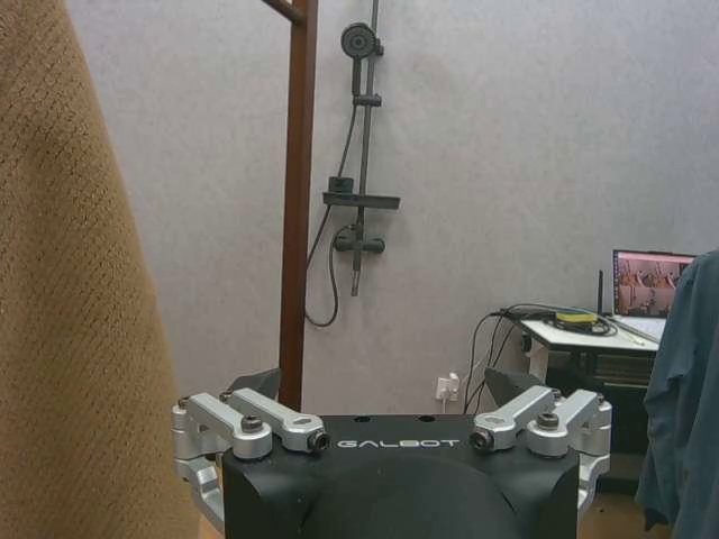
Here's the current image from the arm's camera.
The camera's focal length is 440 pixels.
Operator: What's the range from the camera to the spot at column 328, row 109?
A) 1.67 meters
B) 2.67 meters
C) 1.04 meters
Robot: A
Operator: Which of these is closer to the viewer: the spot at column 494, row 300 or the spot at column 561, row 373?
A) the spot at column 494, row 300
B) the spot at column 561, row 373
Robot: B
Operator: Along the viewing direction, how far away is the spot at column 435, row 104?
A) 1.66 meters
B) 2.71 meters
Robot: A
